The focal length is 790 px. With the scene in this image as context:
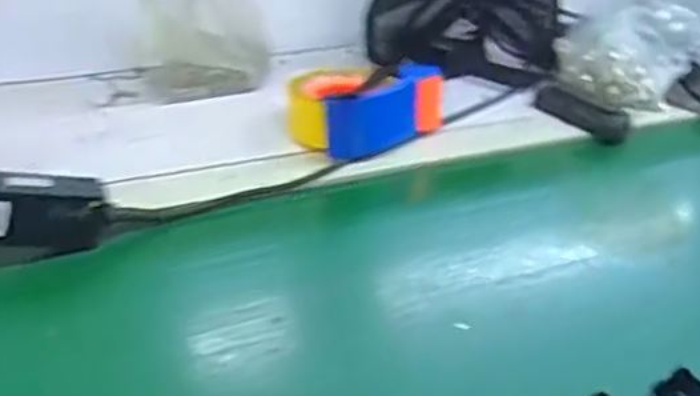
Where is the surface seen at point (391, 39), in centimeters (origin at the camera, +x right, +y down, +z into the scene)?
(5.0, -19.0, 94.7)

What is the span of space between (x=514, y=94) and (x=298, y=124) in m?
0.276

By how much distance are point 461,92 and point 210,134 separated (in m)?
0.308

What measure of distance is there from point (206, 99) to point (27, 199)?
286 mm

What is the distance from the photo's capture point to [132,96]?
864 millimetres

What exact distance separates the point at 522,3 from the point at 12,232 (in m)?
0.659

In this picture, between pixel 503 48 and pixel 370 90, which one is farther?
pixel 503 48

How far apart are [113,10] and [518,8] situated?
561 millimetres

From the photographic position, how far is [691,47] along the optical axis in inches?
33.58

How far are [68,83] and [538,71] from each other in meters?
0.568

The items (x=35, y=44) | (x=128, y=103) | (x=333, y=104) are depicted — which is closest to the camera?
(x=333, y=104)

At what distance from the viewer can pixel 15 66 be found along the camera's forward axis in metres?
1.102

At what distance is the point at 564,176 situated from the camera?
3.121 feet

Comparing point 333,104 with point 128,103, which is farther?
point 128,103

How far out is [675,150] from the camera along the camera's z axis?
939mm

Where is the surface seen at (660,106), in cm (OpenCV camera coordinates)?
(37.0, -10.9, 93.6)

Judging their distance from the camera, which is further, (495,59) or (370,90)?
(495,59)

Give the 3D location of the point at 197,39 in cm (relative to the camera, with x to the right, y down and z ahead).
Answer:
(-16.0, -16.6, 83.4)

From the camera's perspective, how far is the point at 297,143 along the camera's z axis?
0.803m

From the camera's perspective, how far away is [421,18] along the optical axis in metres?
1.029

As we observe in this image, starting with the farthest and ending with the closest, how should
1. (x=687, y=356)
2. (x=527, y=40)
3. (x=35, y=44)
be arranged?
(x=687, y=356) → (x=35, y=44) → (x=527, y=40)

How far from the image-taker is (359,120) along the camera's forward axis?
30.16 inches

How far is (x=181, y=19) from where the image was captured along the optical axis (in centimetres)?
81.9
